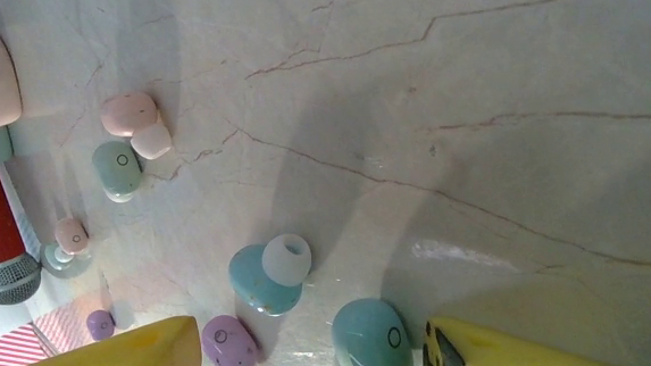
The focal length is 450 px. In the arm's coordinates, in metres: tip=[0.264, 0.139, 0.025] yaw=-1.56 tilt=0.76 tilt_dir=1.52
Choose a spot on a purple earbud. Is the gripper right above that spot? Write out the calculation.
Purple earbud: pixel (228, 344)
Where the gripper would land: (333, 323)
Offset right in the picture ≈ -0.046 m
Offset up in the picture ≈ -0.041 m
Picture right, in the arm's axes = (cos(yaw), sin(yaw)) = (cos(-1.56), sin(-1.56)) = (0.011, -1.000)
Picture up, in the arm's axes = (-sin(yaw), cos(yaw)) = (1.000, 0.011)
Move = offset right × picture right + offset up × picture up = -0.046 × (0.011, -1.000) + (-0.041) × (1.000, 0.011) = (-0.042, 0.046) m
Target = tip + move = (0.264, 0.139) + (-0.042, 0.046) = (0.222, 0.185) m
Length of the move = √((-0.042)² + 0.046²) = 0.062 m
Lined up (within 0.02 m)? 0.062 ≥ 0.02, so no
